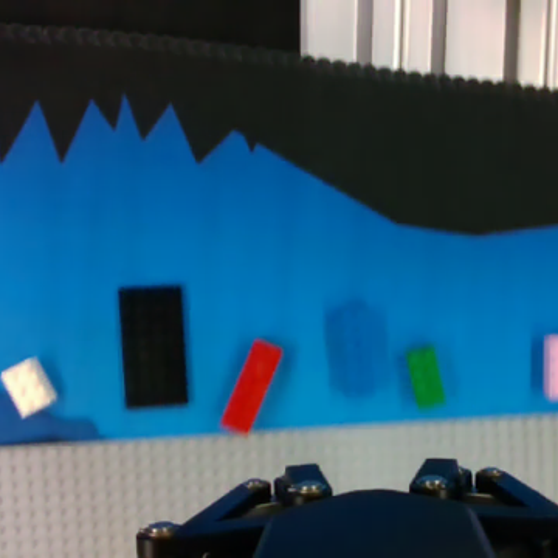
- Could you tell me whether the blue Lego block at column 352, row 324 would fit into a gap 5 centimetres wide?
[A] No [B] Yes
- [B]
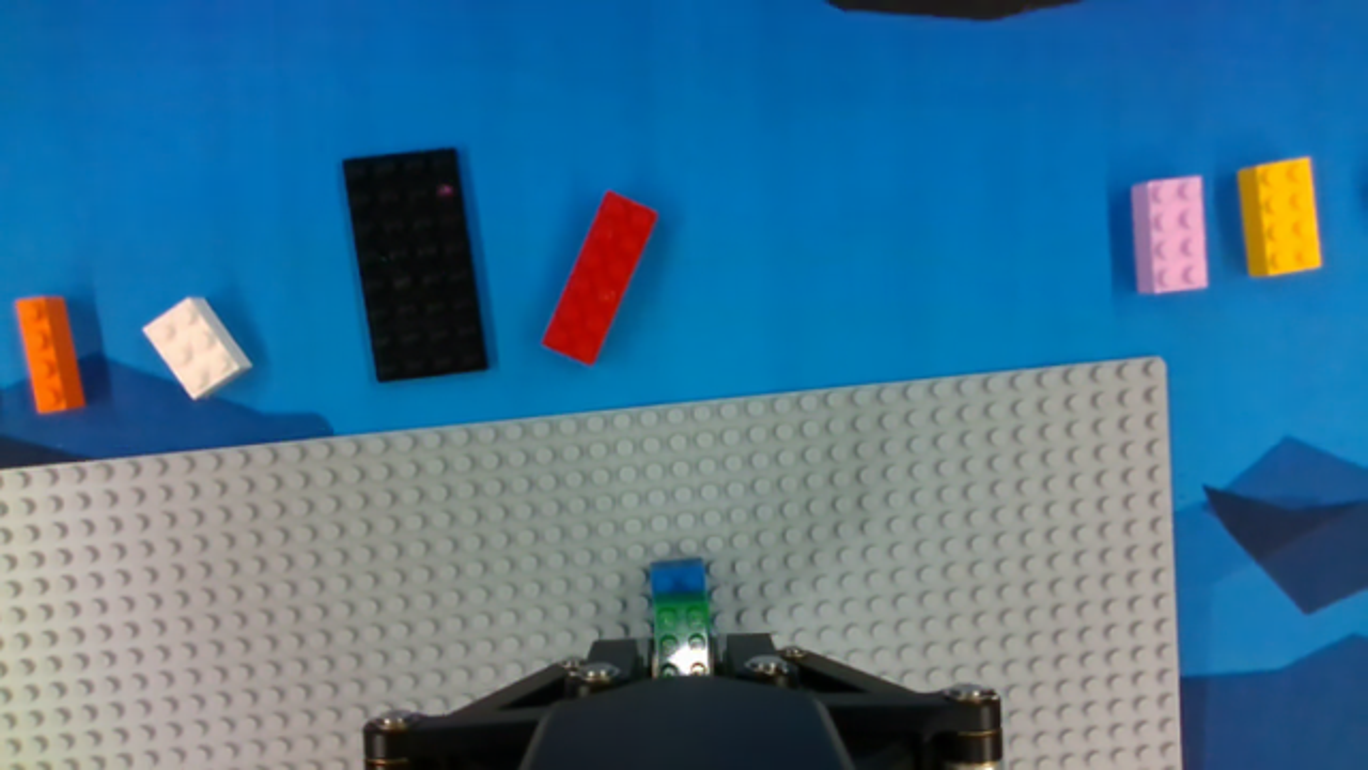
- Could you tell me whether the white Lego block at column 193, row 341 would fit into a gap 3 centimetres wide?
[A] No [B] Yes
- [B]
